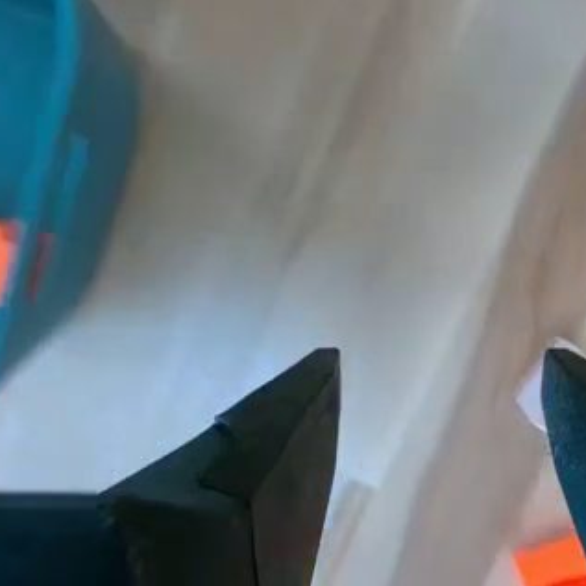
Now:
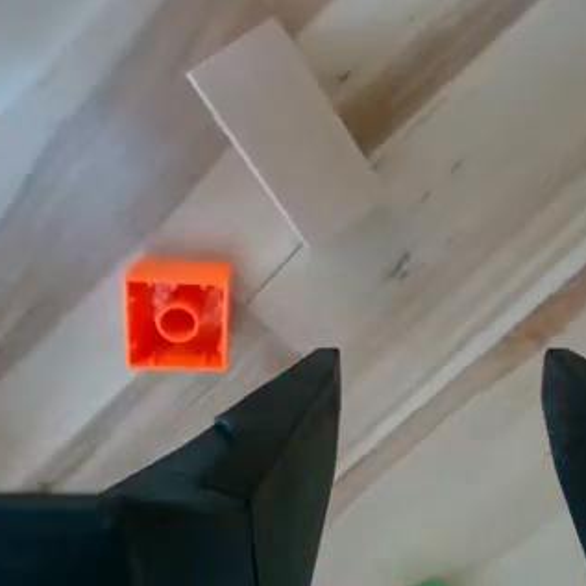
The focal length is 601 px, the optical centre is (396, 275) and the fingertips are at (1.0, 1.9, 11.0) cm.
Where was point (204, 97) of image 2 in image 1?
[526, 412]
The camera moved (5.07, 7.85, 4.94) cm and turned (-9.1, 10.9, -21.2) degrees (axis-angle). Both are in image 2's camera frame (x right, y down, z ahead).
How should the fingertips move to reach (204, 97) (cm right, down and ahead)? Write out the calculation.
Match in image 1: (526, 412)
Lens distortion: small
Corrected for the turn = (526, 412) rotated by (9.1, -10.9, 21.2) degrees = (372, 330)
Disparity in y = 330 - 97 = 233 px
Pixels from centre = 330 - 275 = 55 px
Depth = (focal length * move down - pixels from centre * move ahead) / disparity = (601 * 7.85 - 55 * 4.94) / 233 = (4717.85 - 271.7) / 233 = 4446.15 / 233 = 19.1 cm
Right of the camera = (x - centre x) * depth / focal length = (204 - 396) * 19.1 / 601 = -6.1 cm
Down from the camera = (y - centre y) * depth / focal length = (97 - 275) * 19.1 / 601 = -5.7 cm
Offset = (right, down, depth) - fingertips = (-6.1, -5.7, 19.1) - (1.0, 1.9, 11.0) = (-7.1, -7.6, 8.1) cm
Between the fingers? no
